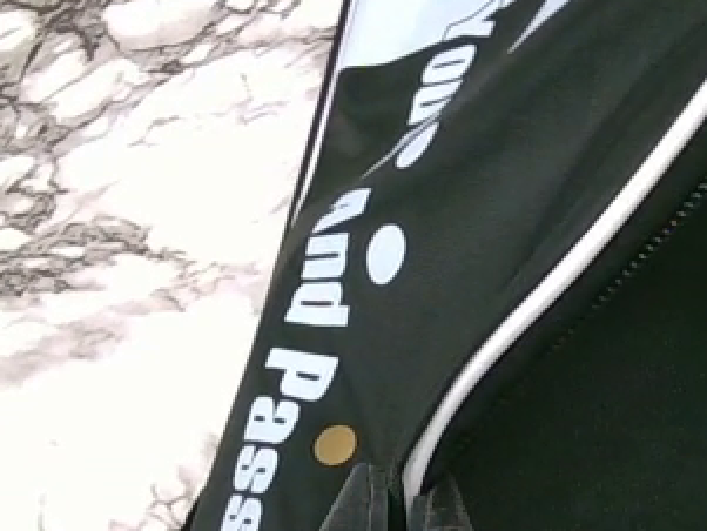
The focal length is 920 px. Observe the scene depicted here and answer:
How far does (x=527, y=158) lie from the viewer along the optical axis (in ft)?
0.545

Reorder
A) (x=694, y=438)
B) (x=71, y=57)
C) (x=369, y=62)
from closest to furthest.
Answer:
(x=694, y=438)
(x=369, y=62)
(x=71, y=57)

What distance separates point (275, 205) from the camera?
0.293m

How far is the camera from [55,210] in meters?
0.318

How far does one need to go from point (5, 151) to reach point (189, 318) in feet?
0.304

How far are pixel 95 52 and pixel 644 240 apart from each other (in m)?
0.243

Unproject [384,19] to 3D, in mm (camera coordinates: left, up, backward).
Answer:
(-9, 65, -257)

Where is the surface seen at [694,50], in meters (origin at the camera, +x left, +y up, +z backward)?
(-0.053, 0.033, -0.143)

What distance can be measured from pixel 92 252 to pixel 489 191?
0.178m

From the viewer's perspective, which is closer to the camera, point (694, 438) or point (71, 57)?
point (694, 438)

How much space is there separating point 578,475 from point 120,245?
0.165 meters

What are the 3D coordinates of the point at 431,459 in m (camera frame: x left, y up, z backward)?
(-0.011, -0.029, -0.134)

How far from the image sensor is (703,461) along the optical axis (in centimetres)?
22.5

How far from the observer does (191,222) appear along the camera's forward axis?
0.988ft

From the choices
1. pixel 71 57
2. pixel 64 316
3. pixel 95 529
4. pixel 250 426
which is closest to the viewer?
pixel 250 426

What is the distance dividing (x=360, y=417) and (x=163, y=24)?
0.638 ft

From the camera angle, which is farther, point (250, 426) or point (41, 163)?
point (41, 163)

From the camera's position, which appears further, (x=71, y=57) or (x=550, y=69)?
(x=71, y=57)

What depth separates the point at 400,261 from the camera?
0.591 feet

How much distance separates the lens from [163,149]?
0.310 metres

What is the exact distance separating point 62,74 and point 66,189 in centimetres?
4.1

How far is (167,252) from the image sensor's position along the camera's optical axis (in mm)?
301

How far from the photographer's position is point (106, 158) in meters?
0.317
